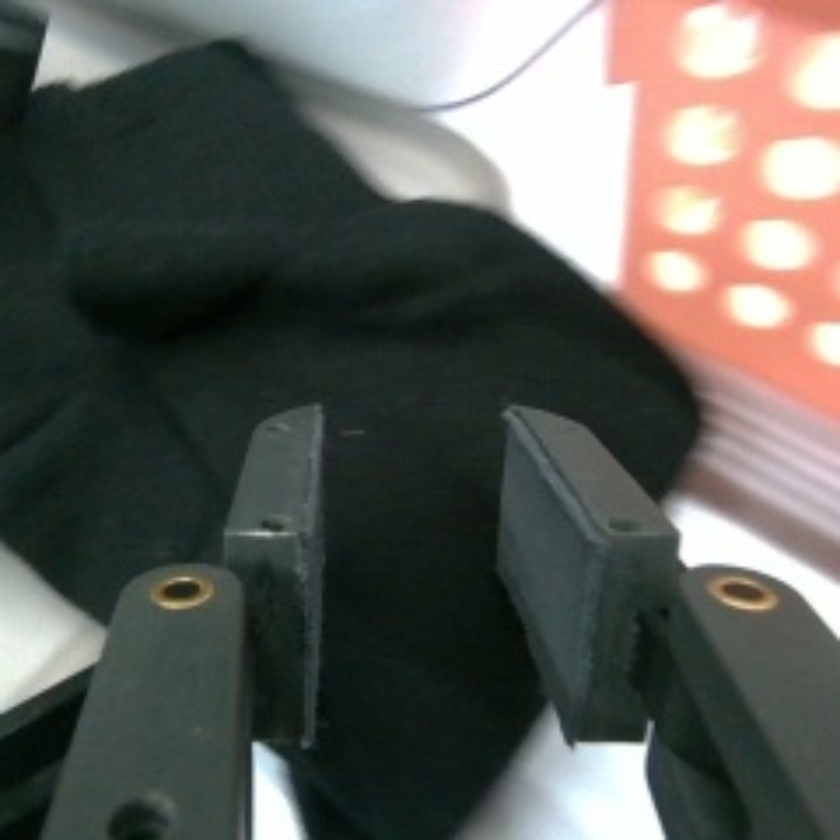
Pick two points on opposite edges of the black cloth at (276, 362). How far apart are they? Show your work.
Actual size ~ 10.4 cm
Edges: (88, 609), (398, 203)
Size in pixels = sqrt((398 - 88)**2 + (609 - 203)**2) = 511 px
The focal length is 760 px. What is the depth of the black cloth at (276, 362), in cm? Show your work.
Distance from the camera = focal length * actual size / size in pixels = 760 * 10.4 / 511 = 15.5 cm
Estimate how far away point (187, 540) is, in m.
0.128
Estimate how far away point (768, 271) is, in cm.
12.1
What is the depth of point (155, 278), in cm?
16.5
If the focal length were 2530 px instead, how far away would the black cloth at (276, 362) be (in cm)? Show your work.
Distance from the camera = focal length * actual size / size in pixels = 2530 * 10.4 / 511 = 51.5 cm
